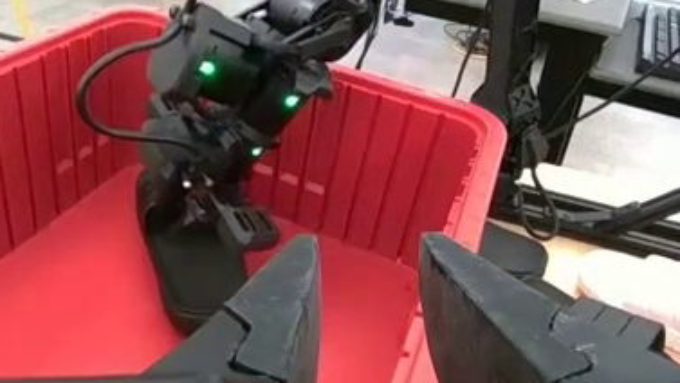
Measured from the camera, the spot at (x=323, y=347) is 21.8 in away.
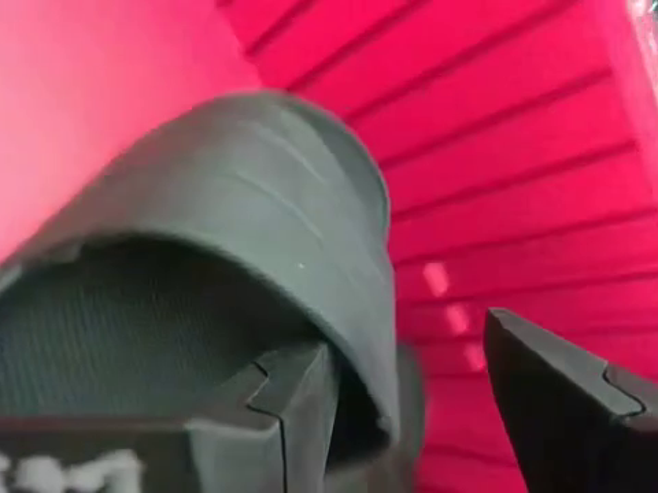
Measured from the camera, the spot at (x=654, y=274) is 7.9 in away.
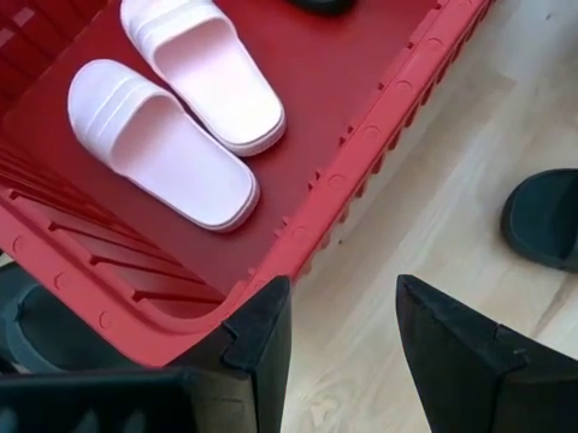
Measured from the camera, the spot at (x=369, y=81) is 16.9 in away.
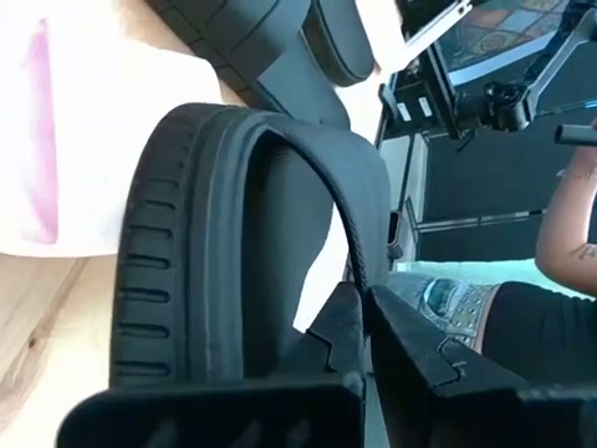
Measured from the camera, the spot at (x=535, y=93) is 27.9 in away.
